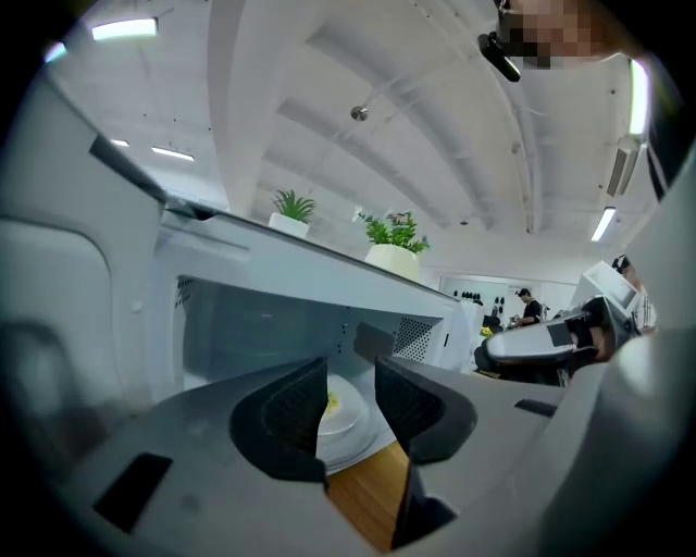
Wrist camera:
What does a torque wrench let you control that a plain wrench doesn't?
How tightly a fastener is turned
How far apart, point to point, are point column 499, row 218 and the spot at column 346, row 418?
Best guess: 538.8cm.
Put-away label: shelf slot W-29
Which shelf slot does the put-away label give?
The label gives shelf slot W-29.
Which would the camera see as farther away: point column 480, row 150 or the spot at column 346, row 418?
Probably point column 480, row 150.
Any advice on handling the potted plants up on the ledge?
Grip them by the pot rather than the leaves, and keep them upright.
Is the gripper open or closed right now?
It's open, with a clear gap between the two black fingers.
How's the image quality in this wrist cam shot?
Bright, strong fisheye distortion, dark corners
